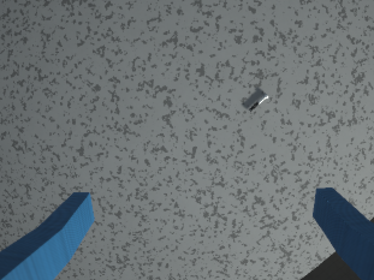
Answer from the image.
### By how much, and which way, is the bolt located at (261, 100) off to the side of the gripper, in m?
0.042 right

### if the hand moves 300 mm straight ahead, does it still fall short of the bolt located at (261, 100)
no

